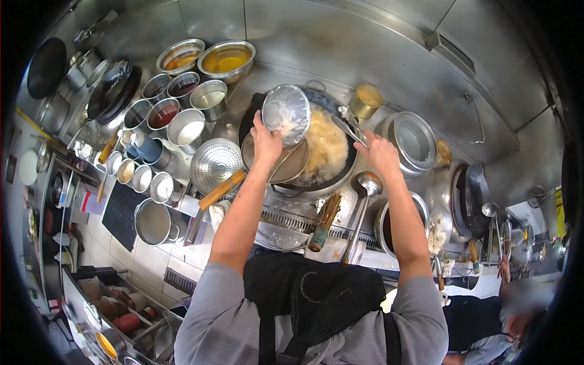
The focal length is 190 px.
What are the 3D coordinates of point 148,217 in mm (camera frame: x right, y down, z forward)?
(-772, 197, 782)

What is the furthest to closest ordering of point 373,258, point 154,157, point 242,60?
1. point 242,60
2. point 373,258
3. point 154,157

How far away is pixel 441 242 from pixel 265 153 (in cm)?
100.1

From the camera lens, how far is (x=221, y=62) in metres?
0.77

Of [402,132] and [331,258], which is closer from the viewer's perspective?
[331,258]

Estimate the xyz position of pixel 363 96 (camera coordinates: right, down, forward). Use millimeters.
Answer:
(373, -437, 845)

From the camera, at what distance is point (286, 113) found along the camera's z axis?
1.875 ft

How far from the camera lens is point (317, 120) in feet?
2.36

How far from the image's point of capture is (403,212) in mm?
367

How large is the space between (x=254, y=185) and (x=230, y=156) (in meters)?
0.42

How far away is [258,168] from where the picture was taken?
409 mm

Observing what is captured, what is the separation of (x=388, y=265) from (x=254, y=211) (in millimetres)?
673

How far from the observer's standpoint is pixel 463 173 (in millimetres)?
780

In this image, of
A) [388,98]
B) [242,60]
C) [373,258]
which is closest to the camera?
[373,258]

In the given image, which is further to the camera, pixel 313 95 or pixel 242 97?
pixel 242 97

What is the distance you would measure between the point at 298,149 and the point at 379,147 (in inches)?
11.42

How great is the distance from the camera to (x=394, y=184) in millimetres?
387

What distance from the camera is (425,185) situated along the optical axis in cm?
90.9

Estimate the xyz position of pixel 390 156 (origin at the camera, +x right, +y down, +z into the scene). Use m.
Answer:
(0.240, -0.058, 0.405)

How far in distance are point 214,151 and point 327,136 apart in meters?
0.47

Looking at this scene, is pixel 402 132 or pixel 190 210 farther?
pixel 402 132

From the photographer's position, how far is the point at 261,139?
0.43 meters

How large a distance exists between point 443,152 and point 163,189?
148.4 centimetres
